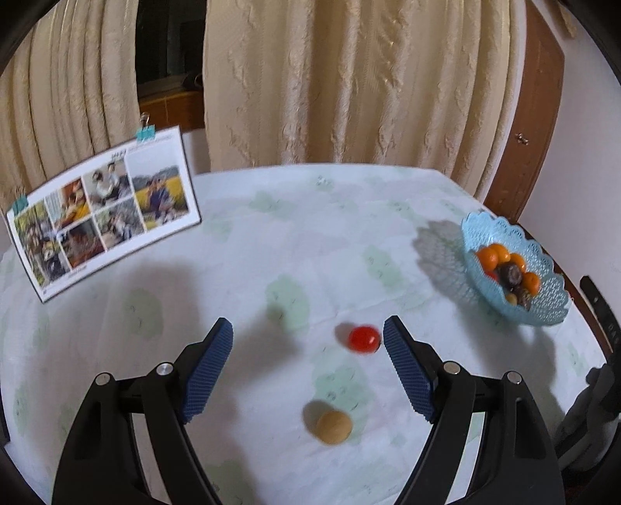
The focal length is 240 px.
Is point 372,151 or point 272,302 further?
point 372,151

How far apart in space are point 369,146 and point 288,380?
0.691 meters

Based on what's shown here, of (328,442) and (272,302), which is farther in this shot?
(272,302)

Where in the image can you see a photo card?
(103, 212)

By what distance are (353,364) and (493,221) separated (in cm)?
32.8

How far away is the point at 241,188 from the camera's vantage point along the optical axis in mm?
378

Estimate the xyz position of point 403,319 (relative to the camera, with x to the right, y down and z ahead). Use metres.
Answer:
(0.098, 0.065, 0.225)

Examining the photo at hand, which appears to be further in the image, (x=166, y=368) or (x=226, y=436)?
(x=226, y=436)

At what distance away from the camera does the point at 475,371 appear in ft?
0.580

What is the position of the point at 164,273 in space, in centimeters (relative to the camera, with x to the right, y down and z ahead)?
(-16.8, 2.0, 24.4)

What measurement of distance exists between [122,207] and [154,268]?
0.312 ft

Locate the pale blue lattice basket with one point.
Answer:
(543, 307)

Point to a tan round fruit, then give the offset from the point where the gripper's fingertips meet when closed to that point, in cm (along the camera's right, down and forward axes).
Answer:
(334, 426), offset (1.8, 8.2, 0.2)

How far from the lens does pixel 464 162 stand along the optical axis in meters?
0.799

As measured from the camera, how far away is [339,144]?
0.592m

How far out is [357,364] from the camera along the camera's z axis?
0.189m

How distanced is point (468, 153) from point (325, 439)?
1.072 meters

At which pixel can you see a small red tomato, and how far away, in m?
[363,339], 0.188 m

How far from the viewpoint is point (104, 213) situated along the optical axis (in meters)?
0.219

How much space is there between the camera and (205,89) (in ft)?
1.267

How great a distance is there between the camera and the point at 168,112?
18.66 inches
